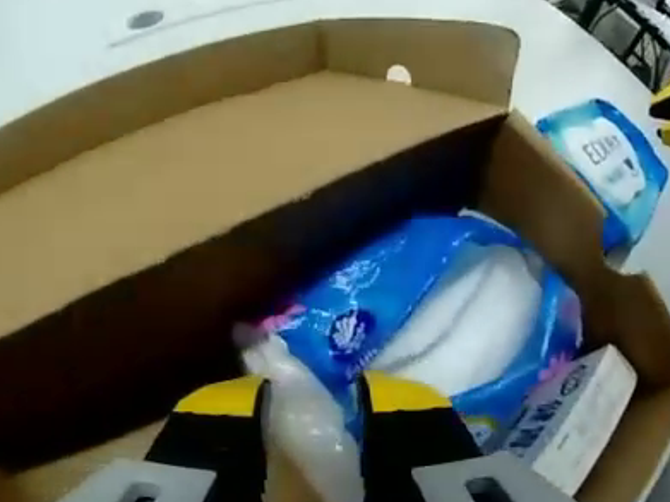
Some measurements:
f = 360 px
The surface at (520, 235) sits 0.155 m from the camera.
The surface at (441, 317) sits 0.129 m from the camera.
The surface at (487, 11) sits 0.386 m from the camera.
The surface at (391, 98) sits 0.162 m from the camera.
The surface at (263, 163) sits 0.120 m from the camera.
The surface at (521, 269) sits 0.139 m from the camera.
